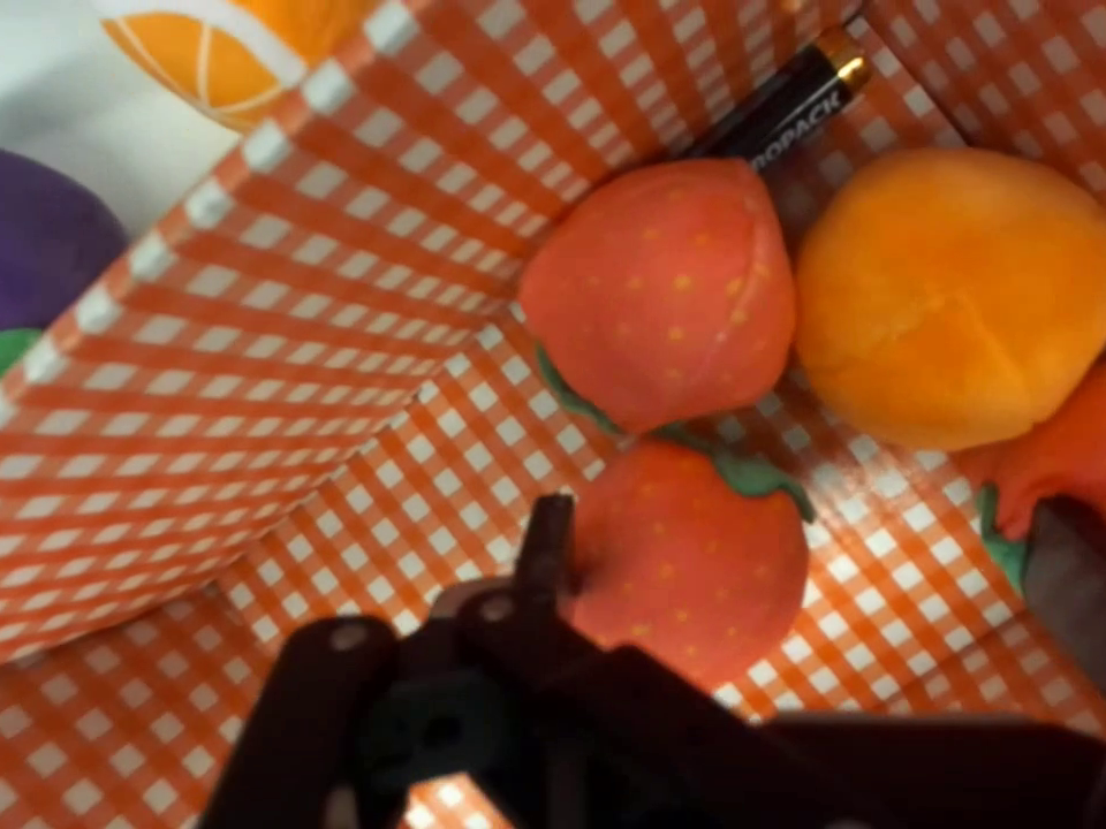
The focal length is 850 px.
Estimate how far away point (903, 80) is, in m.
0.177
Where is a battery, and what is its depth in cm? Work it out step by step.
Location: (798, 105)
Edge pixels: (756, 89), (800, 139)
Size in pixels = sqrt((800 - 756)^2 + (139 - 89)^2) = 67 px
Physical size ≈ 1.4 cm
Depth = focal length * physical size / size in pixels = 850 * 1.4 / 67 = 17.8 cm
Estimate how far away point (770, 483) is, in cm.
16.4
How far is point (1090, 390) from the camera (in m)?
0.155
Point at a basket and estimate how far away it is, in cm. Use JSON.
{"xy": [274, 380], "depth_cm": 15.0}
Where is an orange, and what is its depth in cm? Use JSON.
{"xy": [960, 301], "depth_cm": 14.1}
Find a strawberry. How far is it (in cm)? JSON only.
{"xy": [695, 570], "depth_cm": 15.4}
